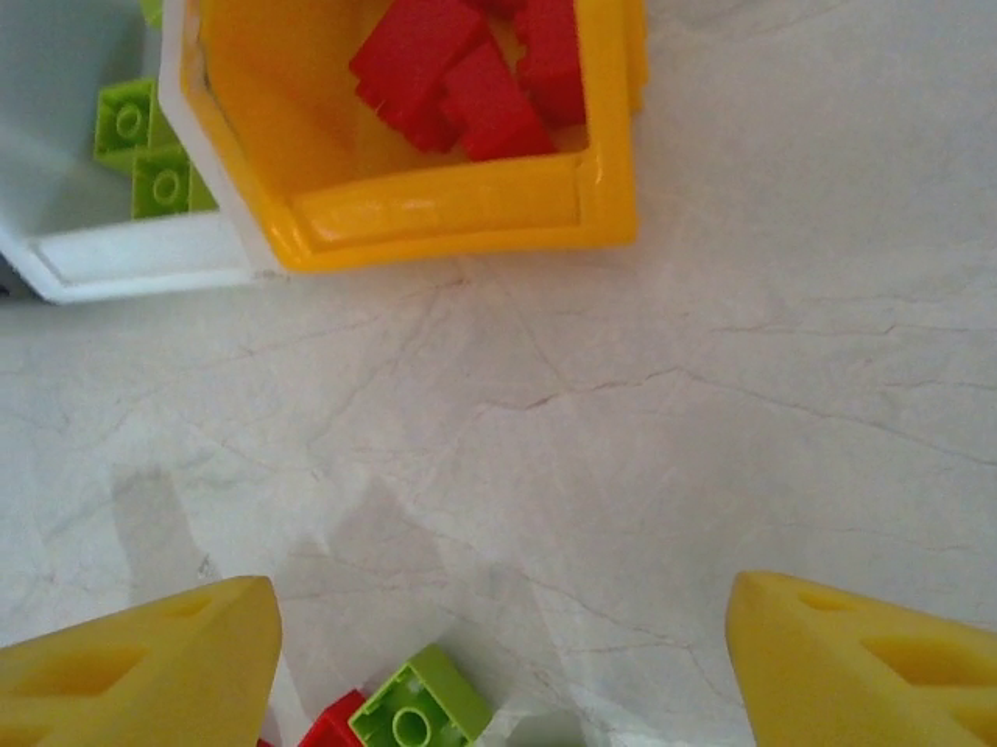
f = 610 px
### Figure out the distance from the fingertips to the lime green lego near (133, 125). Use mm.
271 millimetres

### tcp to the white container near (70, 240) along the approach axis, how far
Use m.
0.159 metres

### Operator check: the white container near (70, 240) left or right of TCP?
left

